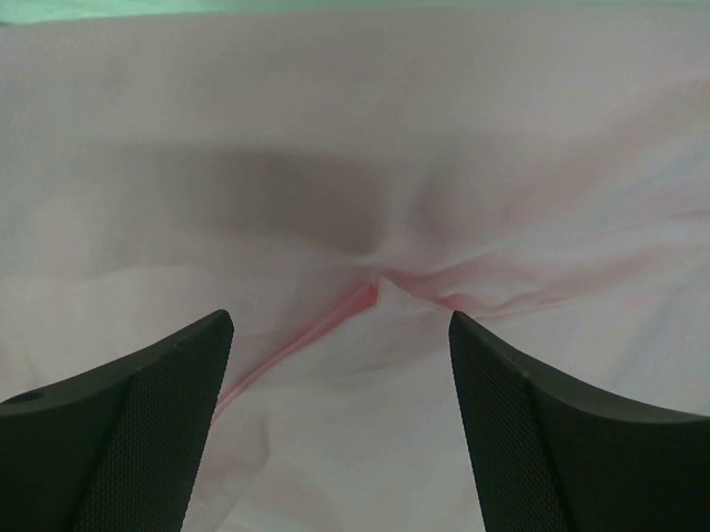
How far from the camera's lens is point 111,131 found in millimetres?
146

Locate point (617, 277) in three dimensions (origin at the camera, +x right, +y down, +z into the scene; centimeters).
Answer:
(12.8, 0.4, 21.1)

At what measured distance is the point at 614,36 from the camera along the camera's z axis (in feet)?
0.536

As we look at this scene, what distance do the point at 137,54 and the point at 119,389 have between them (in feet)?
0.364

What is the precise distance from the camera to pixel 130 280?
0.553ft

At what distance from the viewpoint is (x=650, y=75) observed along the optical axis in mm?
172

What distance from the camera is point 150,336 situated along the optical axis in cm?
18.0

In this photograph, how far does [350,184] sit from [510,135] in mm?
67

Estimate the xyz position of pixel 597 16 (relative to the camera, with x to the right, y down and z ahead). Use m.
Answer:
(0.090, -0.094, 0.160)

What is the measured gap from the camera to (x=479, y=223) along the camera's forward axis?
18.5 centimetres

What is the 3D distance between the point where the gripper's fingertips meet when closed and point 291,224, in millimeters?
45

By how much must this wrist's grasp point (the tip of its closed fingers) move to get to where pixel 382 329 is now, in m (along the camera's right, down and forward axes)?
(0.018, 0.011, 0.050)

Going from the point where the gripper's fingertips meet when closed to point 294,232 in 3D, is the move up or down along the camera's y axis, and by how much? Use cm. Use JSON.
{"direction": "up", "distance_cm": 3.2}

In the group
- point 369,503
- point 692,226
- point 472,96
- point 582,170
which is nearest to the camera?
point 472,96

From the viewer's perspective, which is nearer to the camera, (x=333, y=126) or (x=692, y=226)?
(x=333, y=126)

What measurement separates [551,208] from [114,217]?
176 millimetres

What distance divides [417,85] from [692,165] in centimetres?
13.4

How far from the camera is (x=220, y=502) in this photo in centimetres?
22.5

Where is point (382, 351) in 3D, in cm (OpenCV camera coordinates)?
(1.3, 3.8, 20.4)

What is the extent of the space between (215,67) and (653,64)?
0.549 ft

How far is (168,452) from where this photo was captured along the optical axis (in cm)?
10.0

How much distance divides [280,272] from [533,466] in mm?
123

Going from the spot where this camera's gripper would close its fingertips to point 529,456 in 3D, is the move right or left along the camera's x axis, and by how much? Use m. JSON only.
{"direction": "right", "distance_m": 0.038}

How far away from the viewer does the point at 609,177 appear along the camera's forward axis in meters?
0.188

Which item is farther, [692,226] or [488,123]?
[692,226]

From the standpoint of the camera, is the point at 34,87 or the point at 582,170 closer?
the point at 34,87

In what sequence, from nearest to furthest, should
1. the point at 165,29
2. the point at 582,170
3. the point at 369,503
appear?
the point at 165,29 → the point at 582,170 → the point at 369,503
